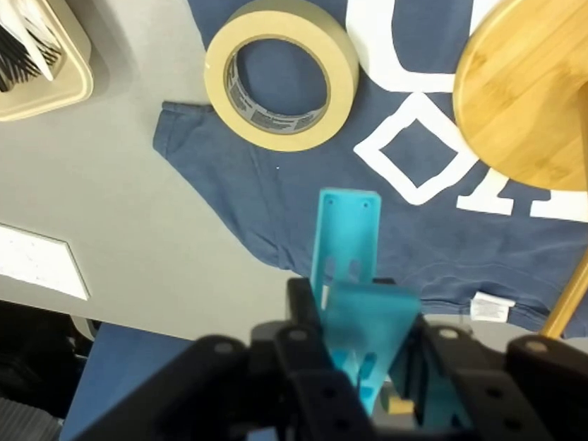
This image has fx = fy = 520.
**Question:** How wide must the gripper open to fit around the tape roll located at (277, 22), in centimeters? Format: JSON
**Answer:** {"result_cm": 11.1}

